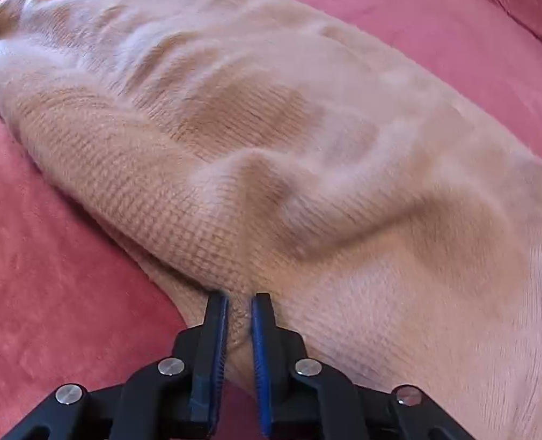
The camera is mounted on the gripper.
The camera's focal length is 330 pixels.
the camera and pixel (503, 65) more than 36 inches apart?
no

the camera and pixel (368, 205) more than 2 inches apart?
yes

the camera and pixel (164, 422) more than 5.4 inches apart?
no

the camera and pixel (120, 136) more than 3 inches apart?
yes

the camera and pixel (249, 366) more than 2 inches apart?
yes

